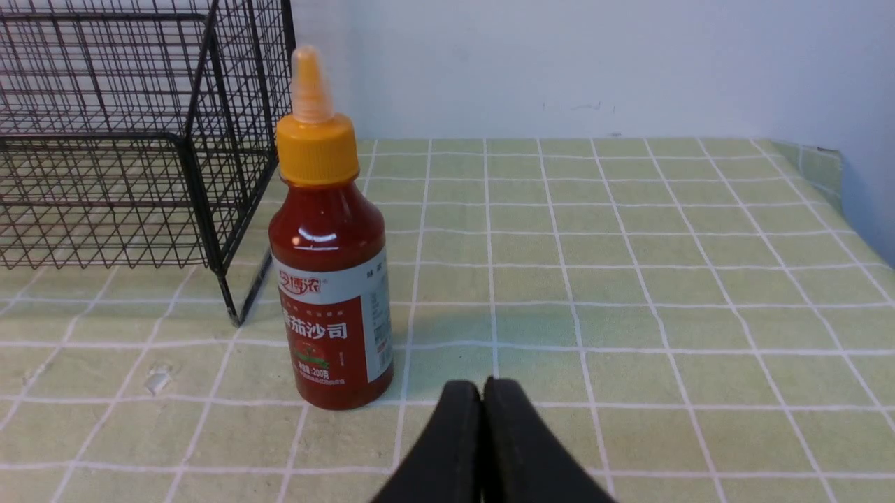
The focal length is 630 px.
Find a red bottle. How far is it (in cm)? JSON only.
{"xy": [327, 224], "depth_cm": 26.8}
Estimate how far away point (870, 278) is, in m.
0.403
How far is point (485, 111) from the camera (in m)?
0.564
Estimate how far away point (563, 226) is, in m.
0.461
